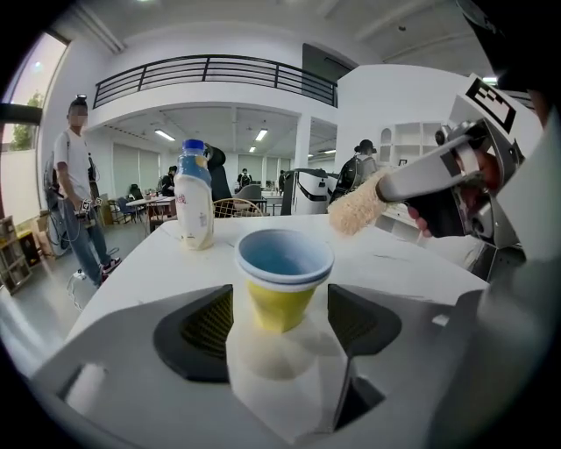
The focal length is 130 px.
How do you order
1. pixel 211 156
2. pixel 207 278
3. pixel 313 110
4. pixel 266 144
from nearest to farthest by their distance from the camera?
pixel 207 278 → pixel 211 156 → pixel 313 110 → pixel 266 144

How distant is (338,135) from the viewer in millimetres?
2623

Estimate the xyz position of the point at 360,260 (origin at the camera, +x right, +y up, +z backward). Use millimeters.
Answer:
(157, -76, -227)

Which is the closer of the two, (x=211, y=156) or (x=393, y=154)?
(x=211, y=156)

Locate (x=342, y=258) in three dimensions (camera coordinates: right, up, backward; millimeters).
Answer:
(121, -70, -236)

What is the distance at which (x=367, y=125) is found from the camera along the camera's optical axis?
1.849 metres

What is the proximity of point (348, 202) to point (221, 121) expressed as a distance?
4.315 m

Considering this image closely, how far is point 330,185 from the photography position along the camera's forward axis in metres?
2.249

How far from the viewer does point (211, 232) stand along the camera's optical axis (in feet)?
0.785

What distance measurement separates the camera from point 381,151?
64.13 inches

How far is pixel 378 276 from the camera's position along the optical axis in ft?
0.596

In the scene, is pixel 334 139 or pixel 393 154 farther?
pixel 334 139

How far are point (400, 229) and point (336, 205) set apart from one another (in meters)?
2.211

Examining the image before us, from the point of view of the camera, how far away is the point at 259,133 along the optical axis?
366.1 centimetres

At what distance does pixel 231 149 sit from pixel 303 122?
3373 millimetres

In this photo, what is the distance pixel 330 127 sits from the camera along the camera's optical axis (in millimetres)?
2940

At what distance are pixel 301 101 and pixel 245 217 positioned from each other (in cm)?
322.2
